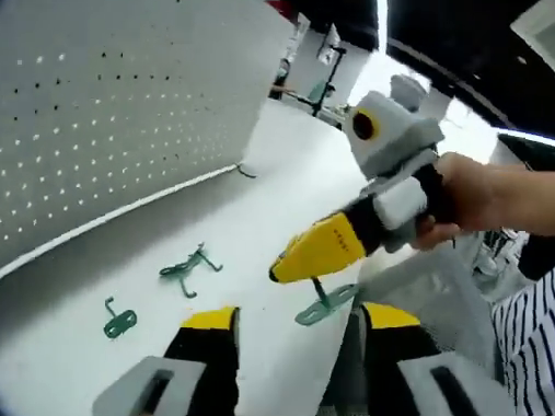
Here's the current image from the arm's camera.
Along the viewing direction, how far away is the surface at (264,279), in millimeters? 325 mm
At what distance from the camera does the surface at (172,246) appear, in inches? 12.0 in
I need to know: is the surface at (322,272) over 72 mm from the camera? Yes
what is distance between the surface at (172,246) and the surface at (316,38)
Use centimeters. 547.5 cm
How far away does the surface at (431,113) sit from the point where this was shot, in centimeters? 410.0 cm
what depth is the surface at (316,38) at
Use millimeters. 4104 mm
